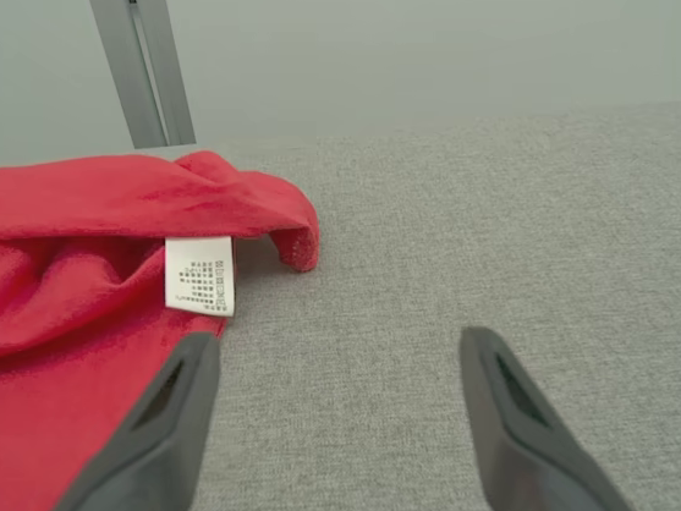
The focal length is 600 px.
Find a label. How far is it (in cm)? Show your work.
Location: (199, 257)
Edges: (199, 238), (199, 312)
Apparent size = 312 − 238 = 74 px
Actual size ≈ 3.0 cm
Depth = focal length × actual size ÷ apparent size = 600 × 3.0 ÷ 74 = 24.3 cm
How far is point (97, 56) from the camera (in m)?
0.657
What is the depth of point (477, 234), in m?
0.283
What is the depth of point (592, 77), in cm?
68.2
